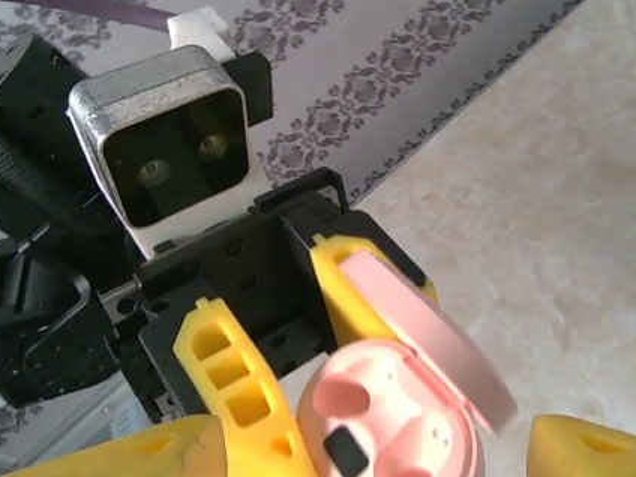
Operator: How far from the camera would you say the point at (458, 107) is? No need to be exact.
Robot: 0.78 m
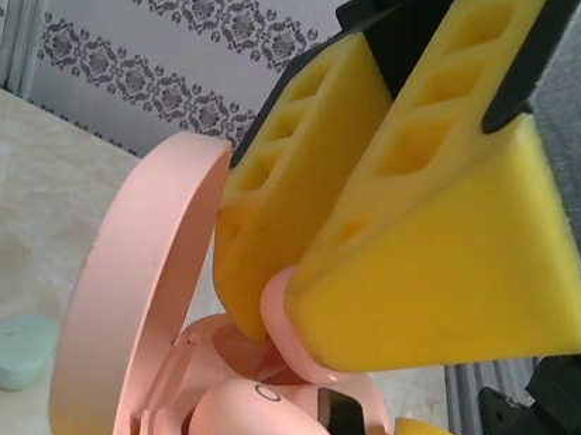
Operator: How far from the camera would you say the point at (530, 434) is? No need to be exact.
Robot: 0.50 m
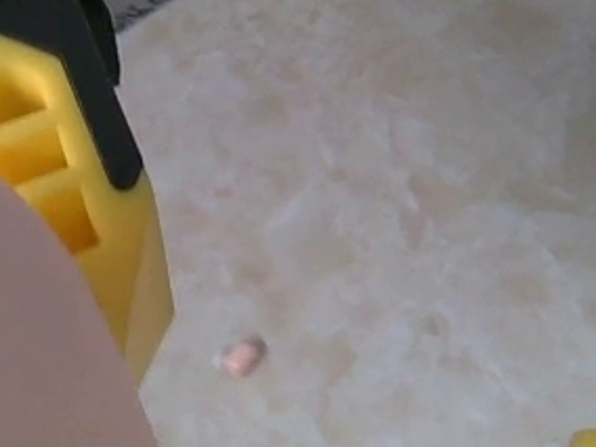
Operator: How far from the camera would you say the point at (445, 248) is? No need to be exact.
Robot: 0.48 m
